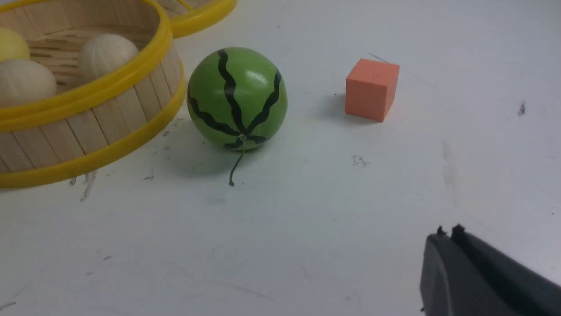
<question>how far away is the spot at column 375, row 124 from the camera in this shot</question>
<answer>~342 millimeters</answer>
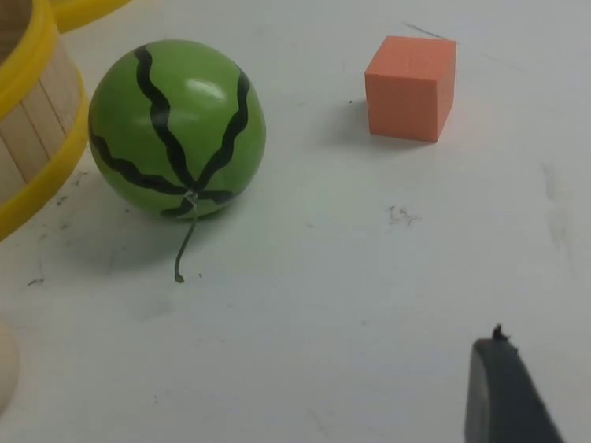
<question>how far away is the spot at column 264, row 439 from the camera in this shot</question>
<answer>~249 millimeters</answer>
